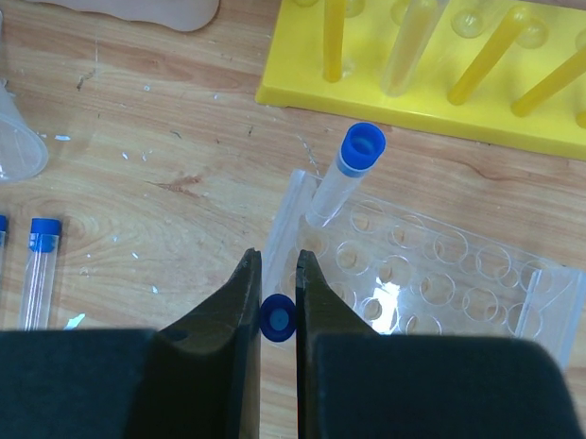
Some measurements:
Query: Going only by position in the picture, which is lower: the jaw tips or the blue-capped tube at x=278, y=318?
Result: The blue-capped tube at x=278, y=318
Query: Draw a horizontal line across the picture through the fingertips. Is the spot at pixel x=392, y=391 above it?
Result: No
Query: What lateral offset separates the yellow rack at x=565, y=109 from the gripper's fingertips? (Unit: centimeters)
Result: Right: 13.8 cm
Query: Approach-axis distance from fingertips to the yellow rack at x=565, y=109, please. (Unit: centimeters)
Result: 8.7 cm
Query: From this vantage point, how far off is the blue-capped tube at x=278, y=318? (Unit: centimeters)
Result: 11.9 cm
